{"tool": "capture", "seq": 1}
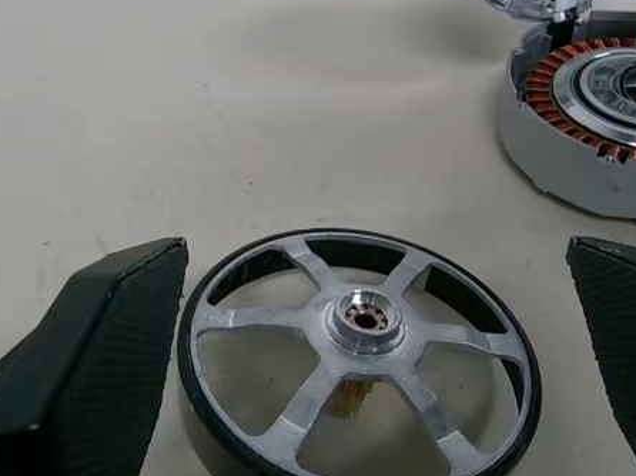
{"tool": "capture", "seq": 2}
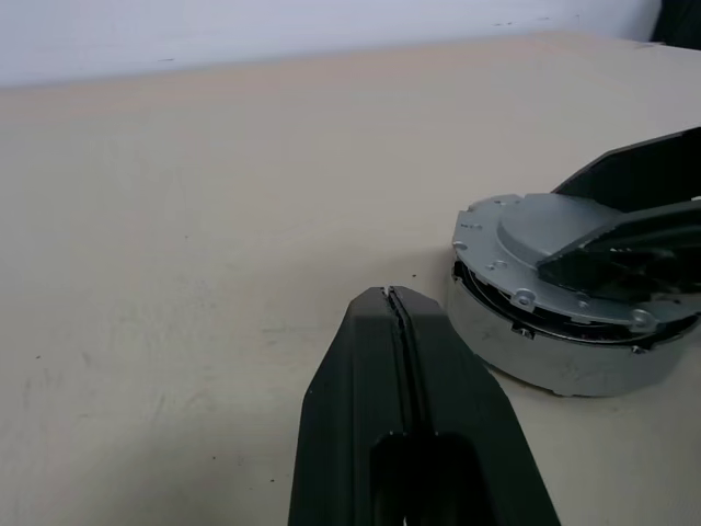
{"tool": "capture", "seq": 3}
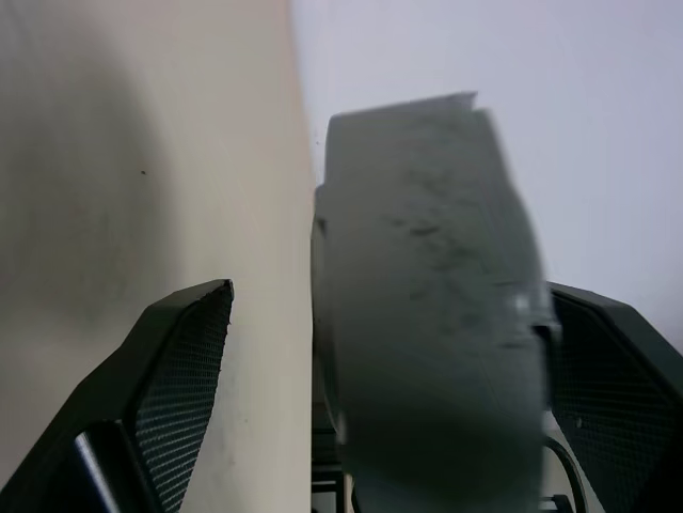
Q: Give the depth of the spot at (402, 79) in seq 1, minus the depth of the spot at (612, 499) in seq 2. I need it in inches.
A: 4.6 in
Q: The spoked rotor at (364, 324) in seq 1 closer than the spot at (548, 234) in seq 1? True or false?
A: true
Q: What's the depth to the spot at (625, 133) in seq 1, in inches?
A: 6.8 in
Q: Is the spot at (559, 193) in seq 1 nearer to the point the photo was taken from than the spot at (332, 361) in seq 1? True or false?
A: false
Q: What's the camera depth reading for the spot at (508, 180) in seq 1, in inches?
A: 7.8 in
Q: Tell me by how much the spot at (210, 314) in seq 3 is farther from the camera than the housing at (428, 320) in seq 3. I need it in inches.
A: 0.9 in
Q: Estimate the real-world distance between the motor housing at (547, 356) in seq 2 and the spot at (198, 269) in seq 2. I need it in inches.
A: 6.4 in
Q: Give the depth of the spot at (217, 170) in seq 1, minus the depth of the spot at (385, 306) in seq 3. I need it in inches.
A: 5.4 in
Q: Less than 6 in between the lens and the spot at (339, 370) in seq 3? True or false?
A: true
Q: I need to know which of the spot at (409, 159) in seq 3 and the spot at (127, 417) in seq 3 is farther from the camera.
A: the spot at (409, 159) in seq 3
